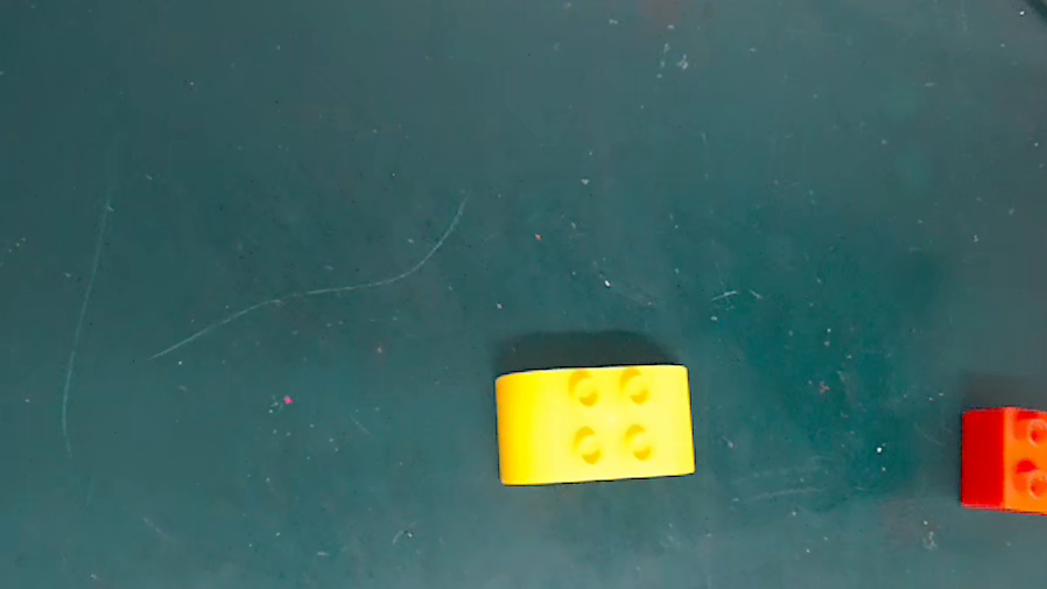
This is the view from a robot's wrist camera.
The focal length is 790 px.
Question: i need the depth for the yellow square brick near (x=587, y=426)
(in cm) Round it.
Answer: 23 centimetres.

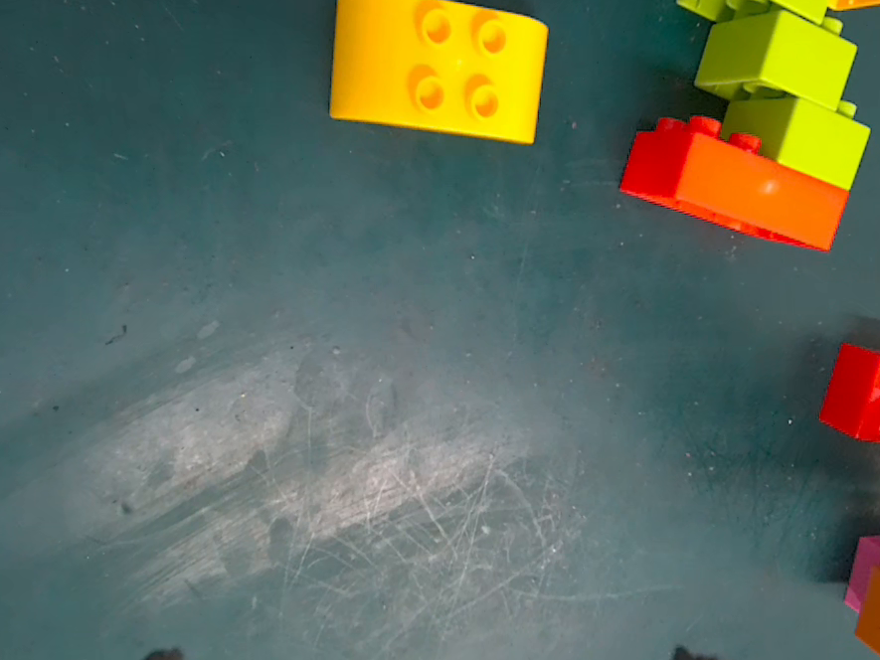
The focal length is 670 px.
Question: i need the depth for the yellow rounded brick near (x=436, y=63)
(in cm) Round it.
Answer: 18 centimetres.

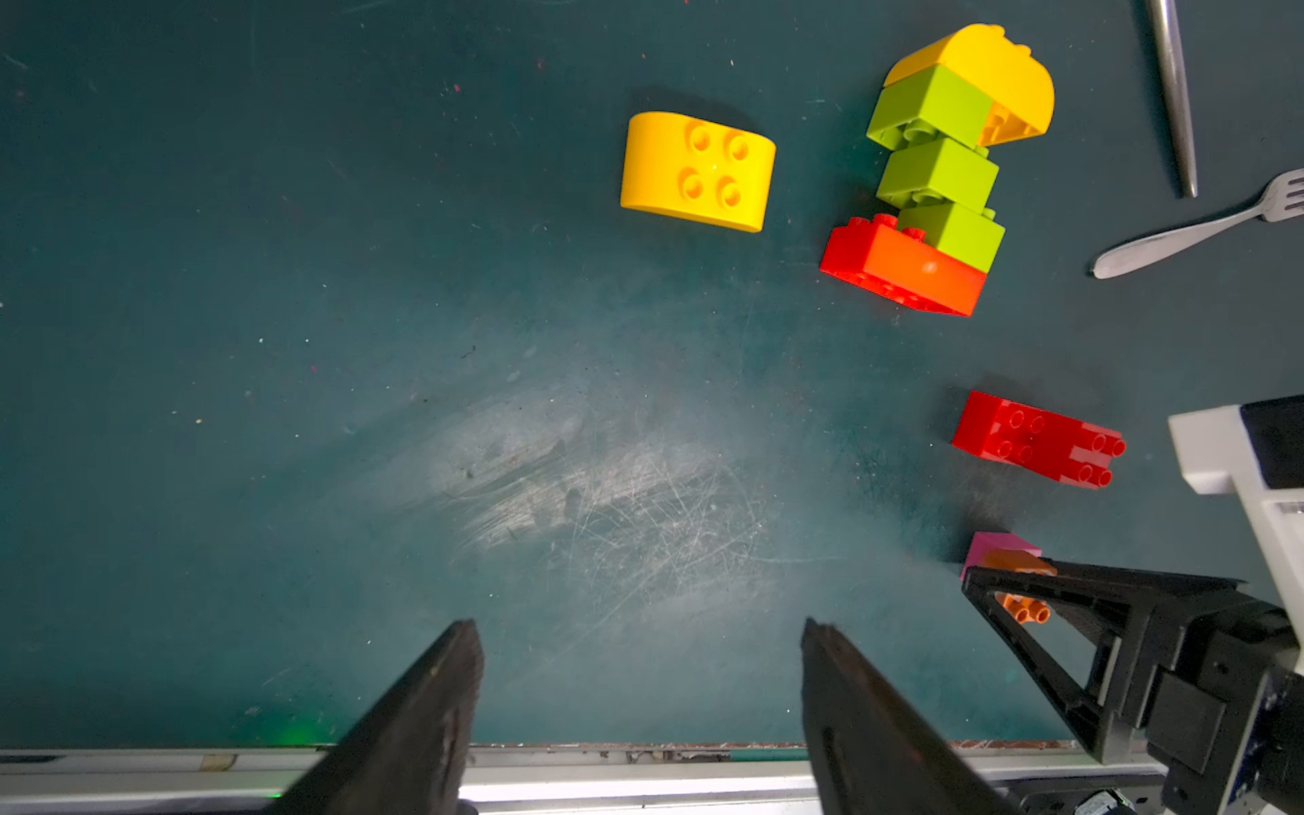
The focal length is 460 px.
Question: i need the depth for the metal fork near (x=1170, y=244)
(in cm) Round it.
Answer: 27 centimetres.

